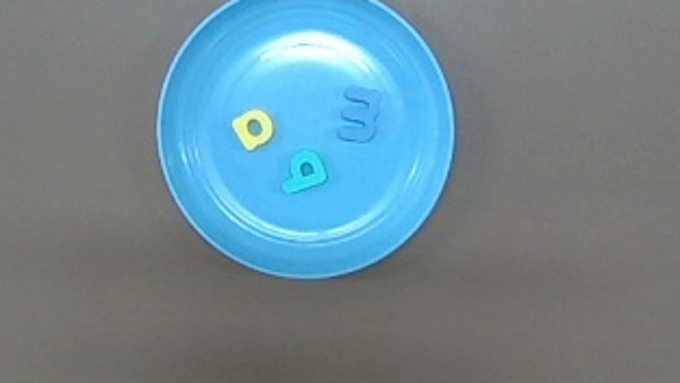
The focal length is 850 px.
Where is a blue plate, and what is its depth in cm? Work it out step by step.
Location: (303, 118)
Edges: (157, 130), (452, 130)
Size in pixels = 452 - 157 = 295 px
Physical size ~ 19.7 cm
Distance from the camera = focal length * physical size / size in pixels = 850 * 19.7 / 295 = 56.8 cm
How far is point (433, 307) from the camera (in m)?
0.604
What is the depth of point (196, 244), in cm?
59.7
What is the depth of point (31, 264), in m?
0.600
